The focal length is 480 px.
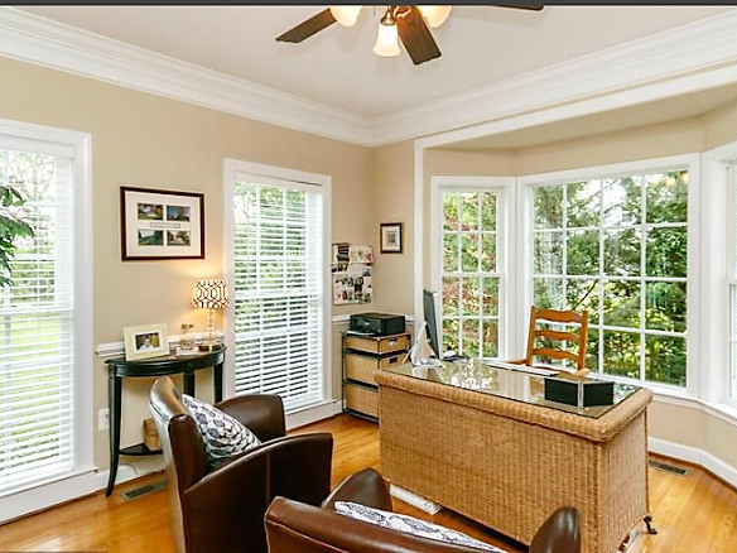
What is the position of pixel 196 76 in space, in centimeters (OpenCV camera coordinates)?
(-120, -140, 342)

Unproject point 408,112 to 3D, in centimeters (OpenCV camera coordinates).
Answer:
(36, -144, 423)

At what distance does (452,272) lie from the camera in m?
4.37

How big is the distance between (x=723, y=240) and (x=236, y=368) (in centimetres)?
363

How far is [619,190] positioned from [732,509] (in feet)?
7.52

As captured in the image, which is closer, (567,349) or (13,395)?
(13,395)

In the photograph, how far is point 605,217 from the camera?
3795 millimetres

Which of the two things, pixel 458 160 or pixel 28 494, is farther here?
pixel 458 160

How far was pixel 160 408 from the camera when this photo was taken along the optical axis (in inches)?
81.7

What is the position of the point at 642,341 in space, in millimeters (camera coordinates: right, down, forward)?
(2127, 503, 3606)

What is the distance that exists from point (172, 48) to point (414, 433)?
2.78 m

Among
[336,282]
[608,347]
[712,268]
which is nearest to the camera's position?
[712,268]

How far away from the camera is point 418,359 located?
301 centimetres

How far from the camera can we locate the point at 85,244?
304cm

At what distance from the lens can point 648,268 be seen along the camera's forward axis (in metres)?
3.56

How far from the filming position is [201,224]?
3.56 m

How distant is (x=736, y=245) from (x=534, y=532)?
235cm

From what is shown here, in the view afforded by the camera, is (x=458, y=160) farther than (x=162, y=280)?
Yes

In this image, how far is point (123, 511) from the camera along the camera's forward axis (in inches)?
111

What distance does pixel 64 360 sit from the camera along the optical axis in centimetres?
301

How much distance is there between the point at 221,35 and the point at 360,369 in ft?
9.18

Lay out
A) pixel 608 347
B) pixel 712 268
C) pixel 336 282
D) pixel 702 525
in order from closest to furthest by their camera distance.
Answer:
pixel 702 525 → pixel 712 268 → pixel 608 347 → pixel 336 282

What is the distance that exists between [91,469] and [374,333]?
2.23m
